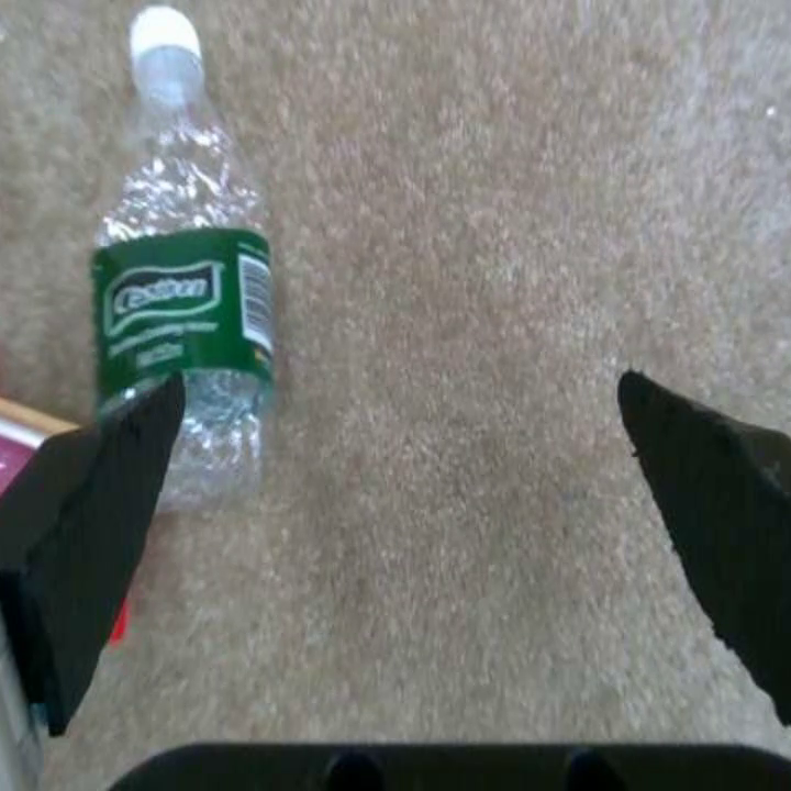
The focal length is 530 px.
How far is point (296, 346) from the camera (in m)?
0.24
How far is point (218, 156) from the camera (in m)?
0.23
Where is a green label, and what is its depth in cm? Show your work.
Position in the image: (182, 300)
Edges: (95, 321), (271, 301)
Size in pixels = sqrt((271 - 95)^2 + (321 - 301)^2) = 177 px
Physical size ≈ 6.7 cm
Distance from the camera = focal length * physical size / size in pixels = 530 * 6.7 / 177 = 20.1 cm
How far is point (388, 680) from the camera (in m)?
0.21
